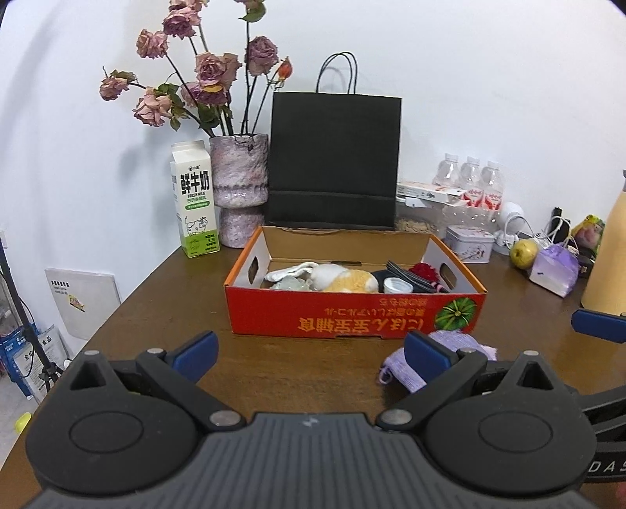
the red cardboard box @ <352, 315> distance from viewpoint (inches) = 13.5
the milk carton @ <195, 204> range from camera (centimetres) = 54.7
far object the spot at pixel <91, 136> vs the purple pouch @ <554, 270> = spot at pixel <91, 136>
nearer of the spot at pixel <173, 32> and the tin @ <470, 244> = spot at pixel <173, 32>
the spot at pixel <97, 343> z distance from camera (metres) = 0.317
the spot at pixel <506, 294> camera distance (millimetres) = 463
